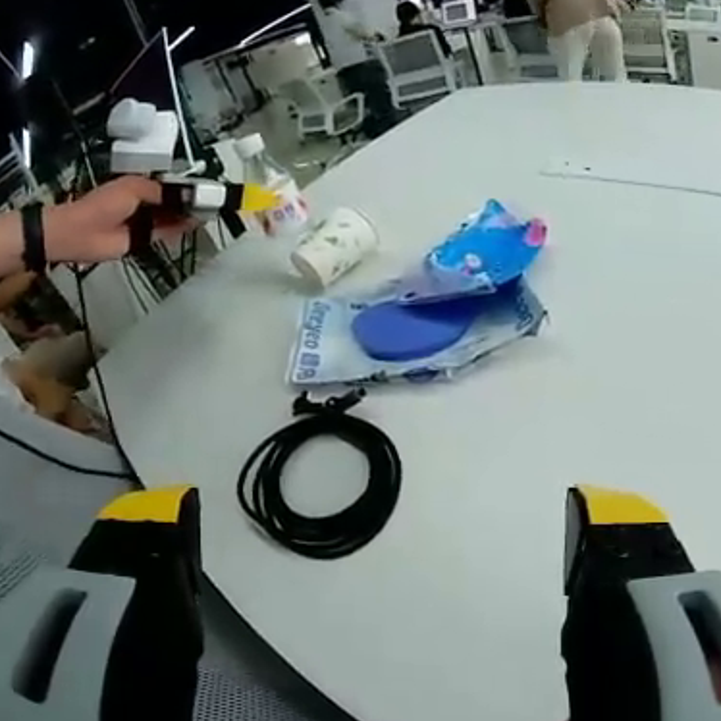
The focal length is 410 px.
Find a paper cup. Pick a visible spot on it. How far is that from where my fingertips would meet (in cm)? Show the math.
Where the fingertips would meet: pixel (405, 476), depth: about 12.8 cm
Paper cup: pixel (334, 249), depth: about 41.5 cm
Ahead = object depth - fingertip depth = 41.5 - 12.8 = 28.7 cm
Right of the fingertips: about -4.9 cm
Down from the fingertips: about -11.8 cm
Straight-line distance = sqrt(ahead^2 + right^2 + down^2) = sqrt(28.7^2 + (-4.9)^2 + (-11.8)^2) = 31.4 cm
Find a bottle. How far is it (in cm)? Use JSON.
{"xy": [286, 216], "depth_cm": 42.5}
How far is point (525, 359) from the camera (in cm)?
27.9
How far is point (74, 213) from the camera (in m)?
0.29
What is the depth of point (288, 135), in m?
4.43
